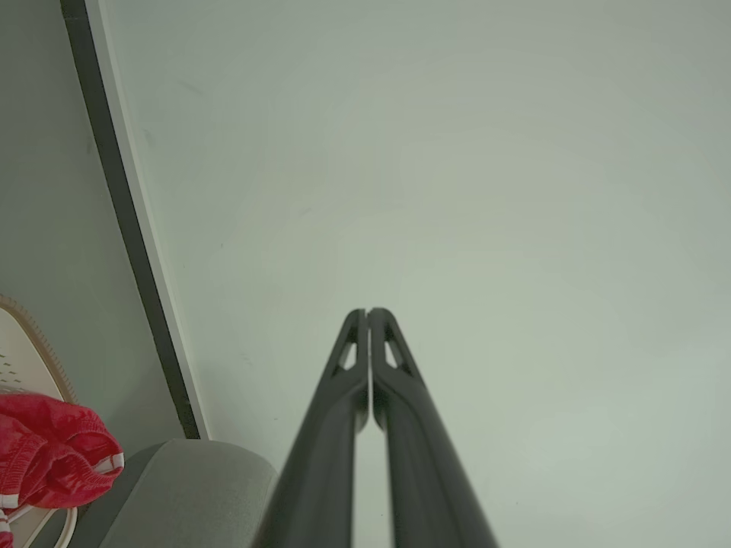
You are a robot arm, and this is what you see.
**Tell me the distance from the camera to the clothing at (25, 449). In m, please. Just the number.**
0.368

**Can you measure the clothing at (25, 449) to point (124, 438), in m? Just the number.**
0.401

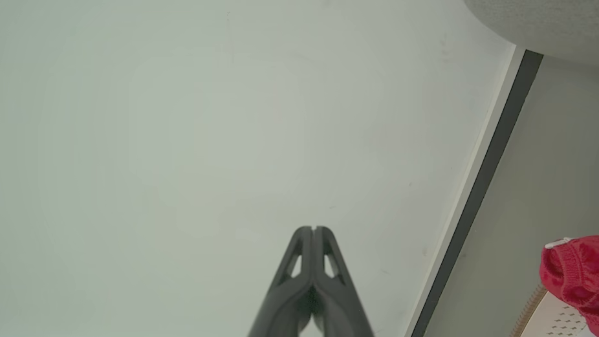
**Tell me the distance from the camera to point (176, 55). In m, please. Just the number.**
0.619

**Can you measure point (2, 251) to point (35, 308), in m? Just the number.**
0.212

